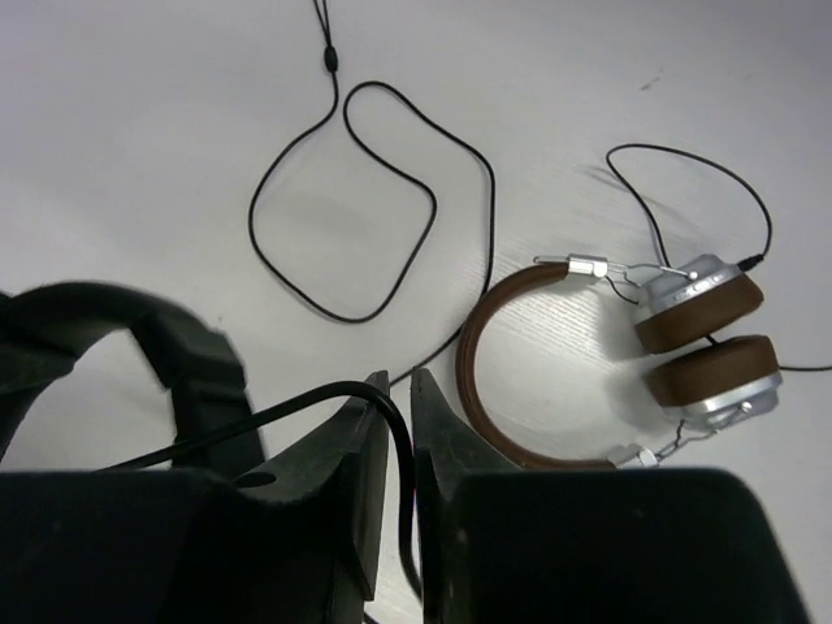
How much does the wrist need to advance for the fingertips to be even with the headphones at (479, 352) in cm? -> 14.2 centimeters.
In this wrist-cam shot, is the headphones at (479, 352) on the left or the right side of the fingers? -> Right.
